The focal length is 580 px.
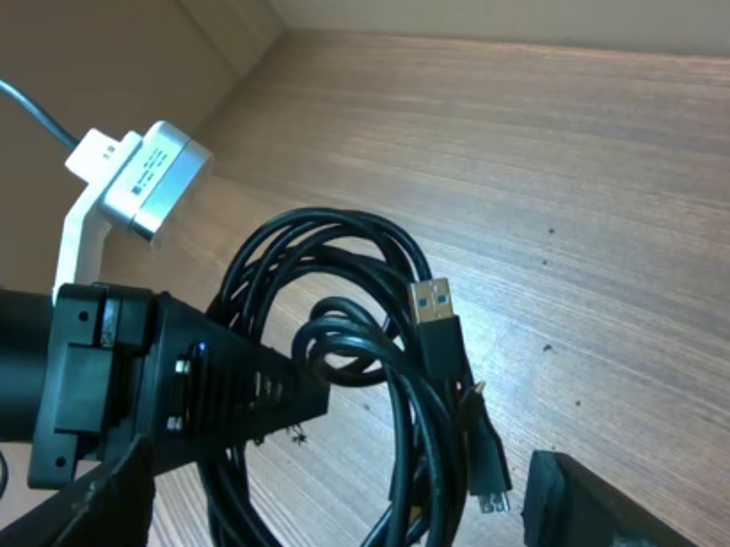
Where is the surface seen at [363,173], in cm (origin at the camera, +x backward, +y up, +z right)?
(-62.8, 10.9, -0.2)

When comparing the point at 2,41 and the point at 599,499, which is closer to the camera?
the point at 599,499

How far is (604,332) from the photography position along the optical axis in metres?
0.40

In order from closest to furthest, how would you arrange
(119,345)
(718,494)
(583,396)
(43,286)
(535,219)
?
1. (119,345)
2. (718,494)
3. (583,396)
4. (535,219)
5. (43,286)

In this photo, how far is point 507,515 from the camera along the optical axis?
0.37 meters

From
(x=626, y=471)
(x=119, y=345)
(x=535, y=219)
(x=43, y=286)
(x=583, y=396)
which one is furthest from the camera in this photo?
(x=43, y=286)

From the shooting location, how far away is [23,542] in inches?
2.42

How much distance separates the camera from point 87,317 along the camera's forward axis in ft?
0.60

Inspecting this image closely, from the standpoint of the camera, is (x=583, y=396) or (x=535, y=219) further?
(x=535, y=219)

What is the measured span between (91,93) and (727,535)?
816 mm

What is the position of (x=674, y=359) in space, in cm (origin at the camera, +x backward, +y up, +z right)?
(-37.2, -5.5, 19.7)

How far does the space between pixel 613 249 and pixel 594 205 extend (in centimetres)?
4.6

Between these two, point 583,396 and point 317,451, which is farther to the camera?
point 317,451

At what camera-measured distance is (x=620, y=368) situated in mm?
385

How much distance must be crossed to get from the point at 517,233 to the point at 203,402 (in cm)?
34.4

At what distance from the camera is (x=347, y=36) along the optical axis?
2.645 ft

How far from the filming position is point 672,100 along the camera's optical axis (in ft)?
1.57

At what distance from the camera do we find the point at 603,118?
504mm

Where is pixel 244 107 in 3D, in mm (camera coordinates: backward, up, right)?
(-850, 248, -180)

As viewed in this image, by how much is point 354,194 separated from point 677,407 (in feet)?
1.21

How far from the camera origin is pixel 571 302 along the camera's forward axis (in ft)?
1.40

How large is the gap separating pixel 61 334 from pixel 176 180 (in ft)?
0.23

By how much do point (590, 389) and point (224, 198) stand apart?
0.52m
